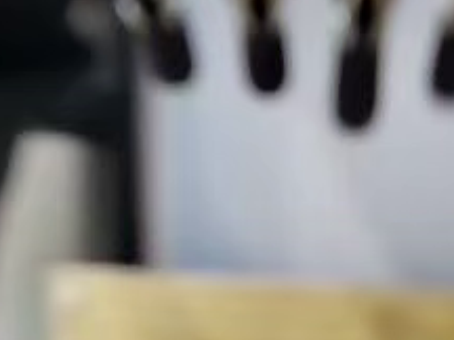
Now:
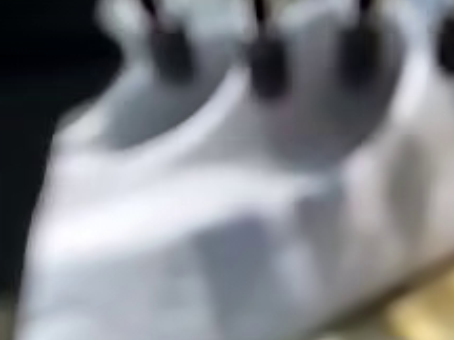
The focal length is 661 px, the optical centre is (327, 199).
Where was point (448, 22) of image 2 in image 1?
on the gripper
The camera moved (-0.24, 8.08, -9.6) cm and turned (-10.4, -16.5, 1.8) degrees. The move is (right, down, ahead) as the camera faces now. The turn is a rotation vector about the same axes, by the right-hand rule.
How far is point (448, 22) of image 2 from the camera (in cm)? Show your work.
Same point in image 1: it moves with the camera, so can't triangulate
Estimated depth ≈ 15.0 cm
